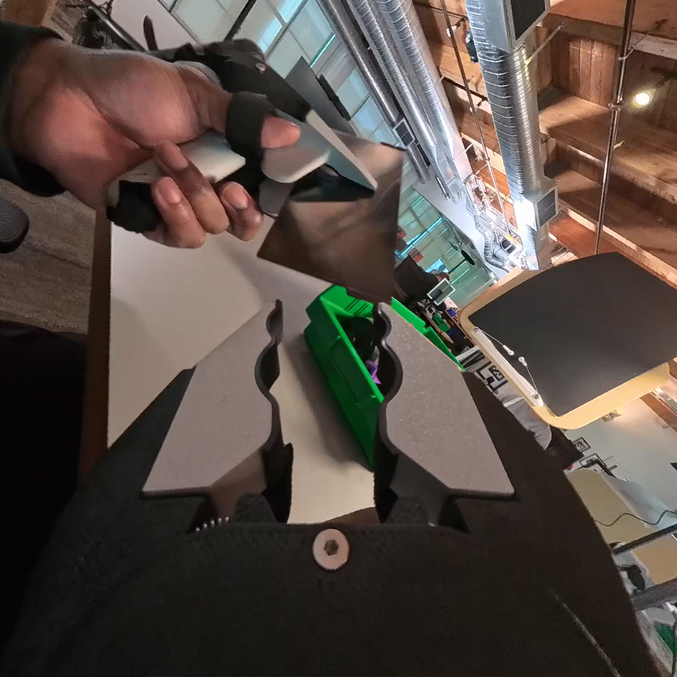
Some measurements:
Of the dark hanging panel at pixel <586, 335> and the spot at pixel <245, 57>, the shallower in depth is the spot at pixel <245, 57>.
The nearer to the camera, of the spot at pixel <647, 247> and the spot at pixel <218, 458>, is the spot at pixel <218, 458>.
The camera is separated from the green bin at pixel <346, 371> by 322 mm.
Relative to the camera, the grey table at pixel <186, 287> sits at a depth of 270 mm.
